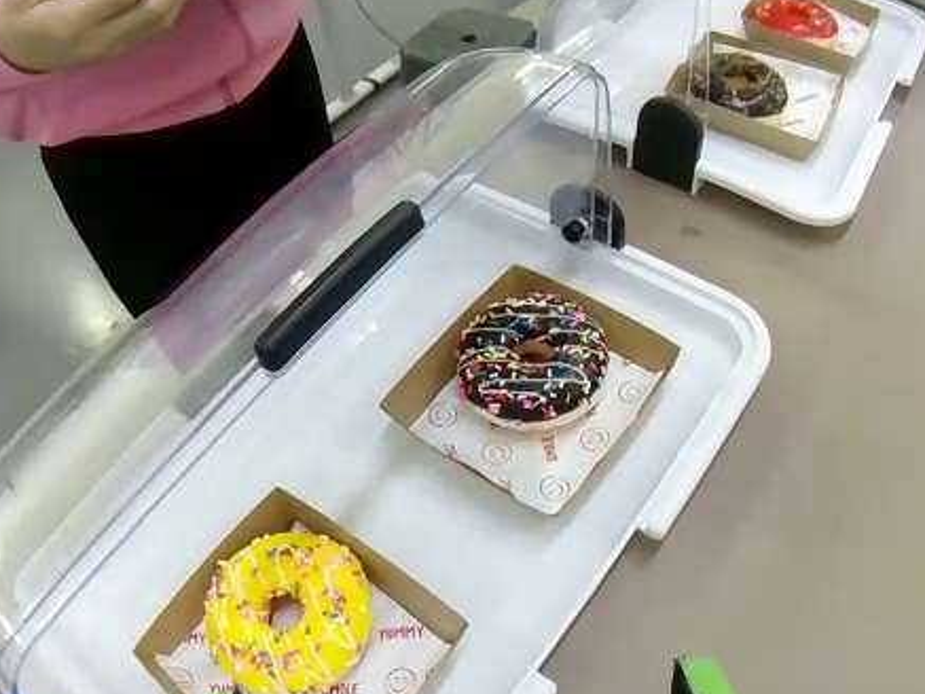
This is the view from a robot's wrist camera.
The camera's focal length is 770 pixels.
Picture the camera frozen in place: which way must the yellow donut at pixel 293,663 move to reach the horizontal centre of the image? Right.
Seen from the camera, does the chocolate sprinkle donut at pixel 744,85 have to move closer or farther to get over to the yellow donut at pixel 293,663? Closer.
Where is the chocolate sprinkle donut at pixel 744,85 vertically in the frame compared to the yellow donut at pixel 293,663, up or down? Up.
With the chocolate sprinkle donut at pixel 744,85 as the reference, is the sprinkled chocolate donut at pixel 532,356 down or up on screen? Down.
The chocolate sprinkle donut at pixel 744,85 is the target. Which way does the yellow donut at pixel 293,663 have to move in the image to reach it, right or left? Right.
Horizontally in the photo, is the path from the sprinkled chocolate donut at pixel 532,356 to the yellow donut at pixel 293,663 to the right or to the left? Left.
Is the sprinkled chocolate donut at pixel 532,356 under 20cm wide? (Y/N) Y.
